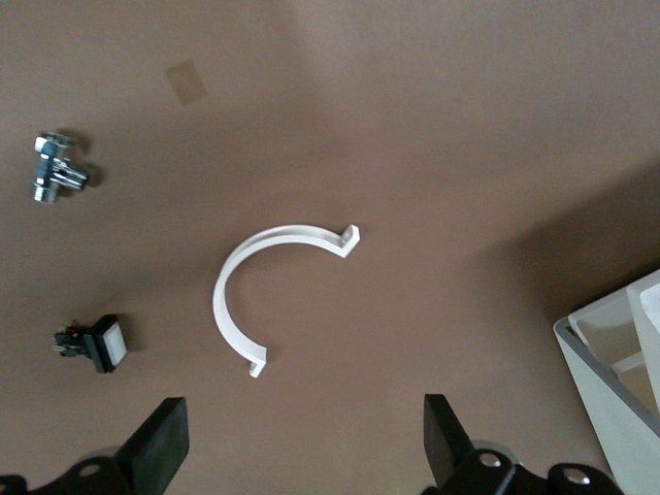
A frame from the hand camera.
Do you have the metal fitting in sight? (yes/no)

yes

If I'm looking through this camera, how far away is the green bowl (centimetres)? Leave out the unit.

no green bowl visible

Camera distance of pixel (95, 416) (centimetres)? Leave out the unit.

45.9

Where in the image can you see a small black-and-white switch?

(96, 347)

At which pixel can you see the white C-shaped clip, and how far away, in centimetres?

(223, 278), 39.0 cm

